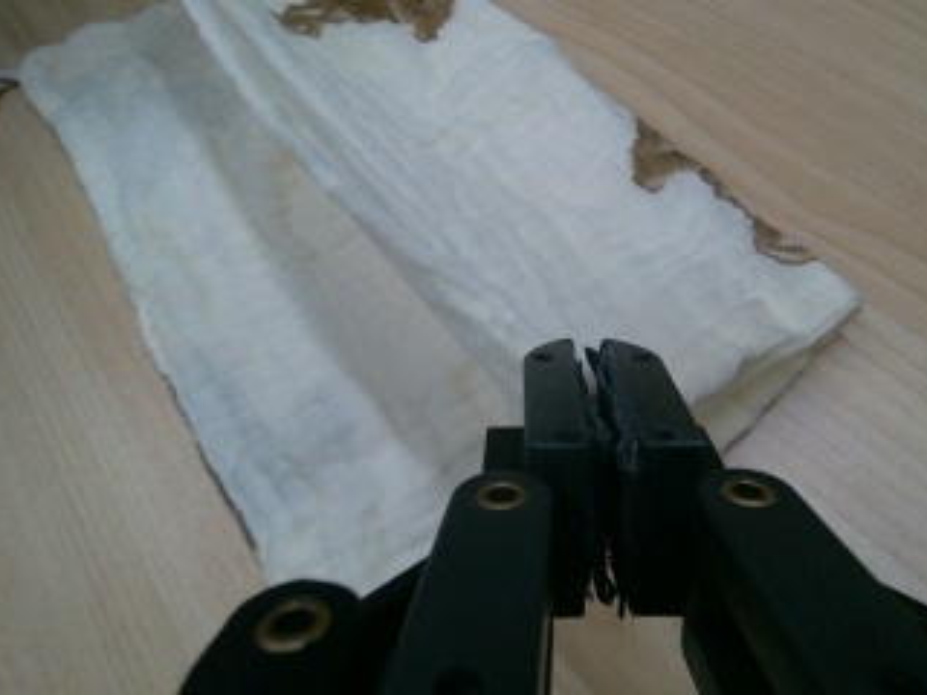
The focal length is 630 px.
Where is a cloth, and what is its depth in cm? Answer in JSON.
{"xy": [380, 221], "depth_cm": 19.3}
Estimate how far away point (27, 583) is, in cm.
15.1
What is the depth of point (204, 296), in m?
0.19
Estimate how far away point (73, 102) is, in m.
0.24
